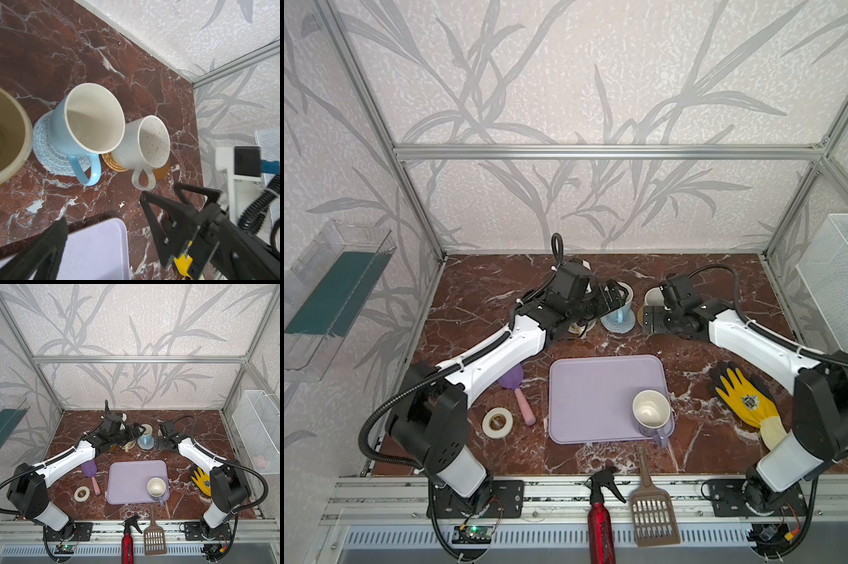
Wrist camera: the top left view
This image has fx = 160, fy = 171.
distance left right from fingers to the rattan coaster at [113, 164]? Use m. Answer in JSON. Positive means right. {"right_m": -0.057}
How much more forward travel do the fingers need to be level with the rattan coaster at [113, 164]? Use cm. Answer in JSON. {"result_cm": 20.9}
